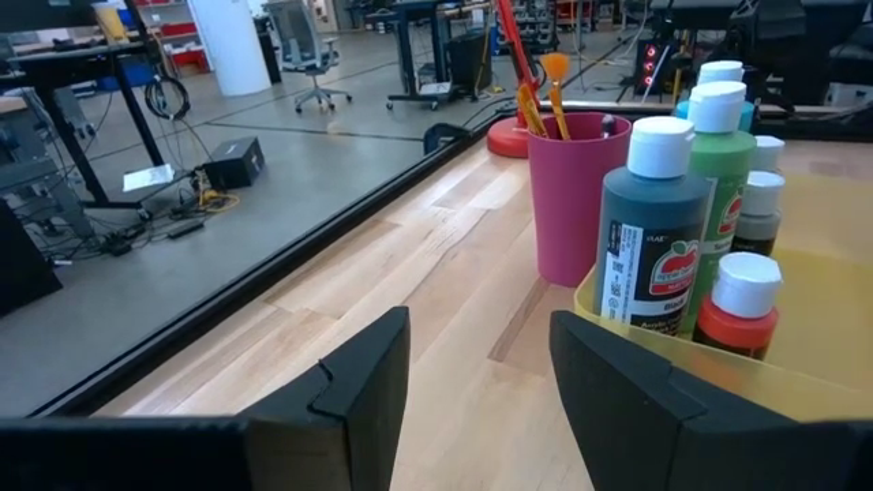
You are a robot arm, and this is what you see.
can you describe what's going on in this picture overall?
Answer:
a dark gripper is reaching over a light wooden table that has a yellow tray of paint bottles and a pinkish cup on it. behind the table there's a big workspace with a grey floor, desks, an office chair and lots of loose cables.
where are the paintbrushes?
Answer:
in the pink cup
The dark green bottle at (x=654, y=237) length? Reply in plain English.
Answer:
It comes to about 10.6 cm.
I'm about to grab the dark green bottle at (x=654, y=237). How wide is it? Reply in plain English.
Answer:
Close to 5.0 cm.
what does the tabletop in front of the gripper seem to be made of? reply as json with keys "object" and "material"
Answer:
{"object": "tabletop", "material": "wood"}
